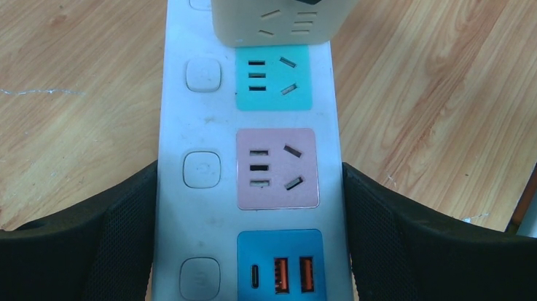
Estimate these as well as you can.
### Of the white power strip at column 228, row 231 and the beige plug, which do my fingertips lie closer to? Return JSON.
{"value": "white power strip"}

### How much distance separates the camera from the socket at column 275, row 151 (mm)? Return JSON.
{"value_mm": 130}

